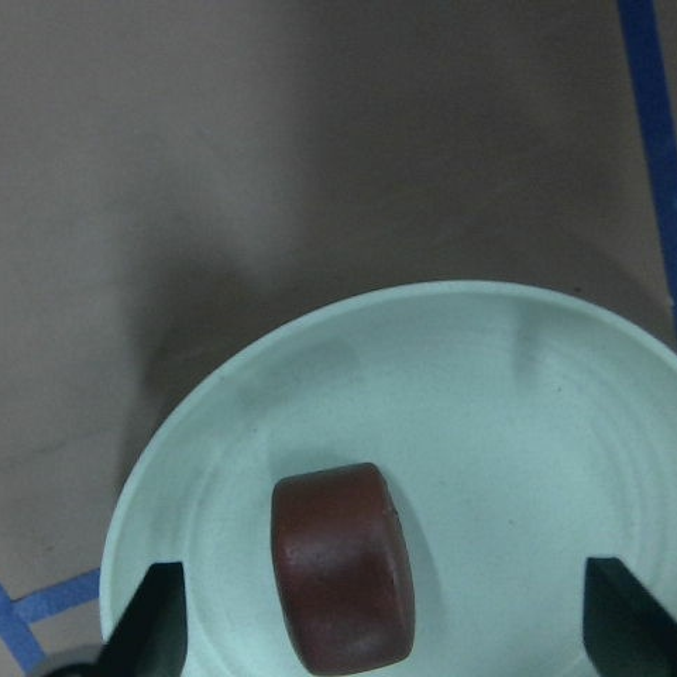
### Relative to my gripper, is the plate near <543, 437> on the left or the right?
right

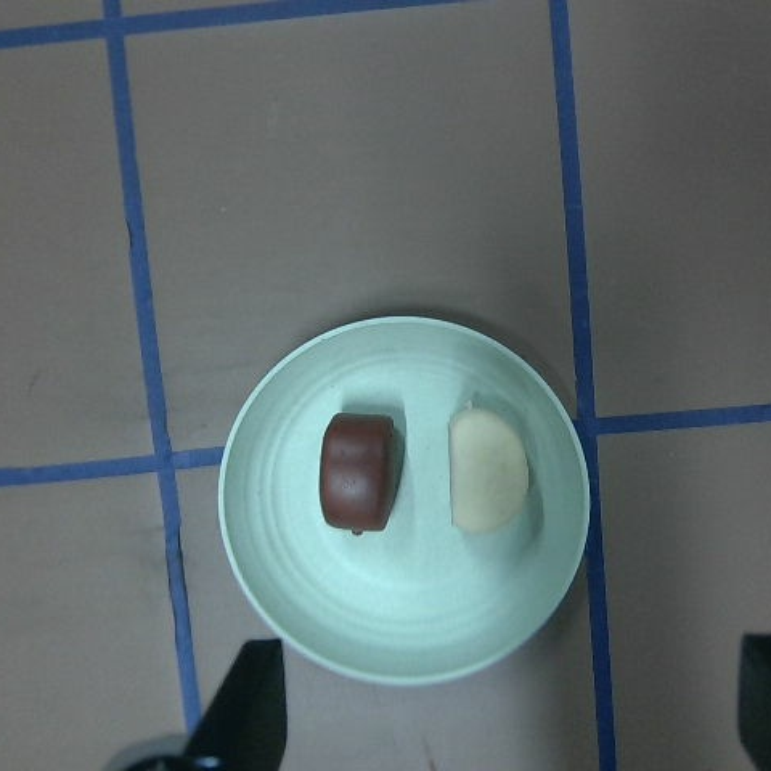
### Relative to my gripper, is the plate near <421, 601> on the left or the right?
left

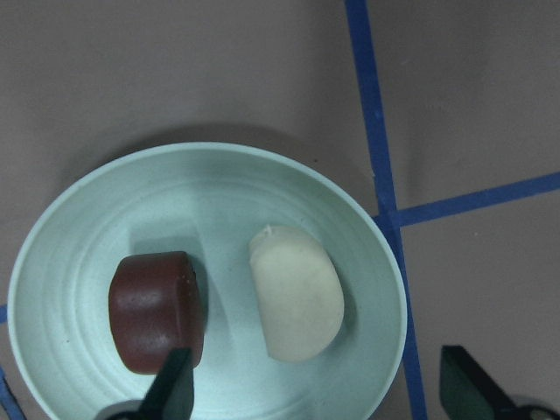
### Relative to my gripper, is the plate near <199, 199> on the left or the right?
left

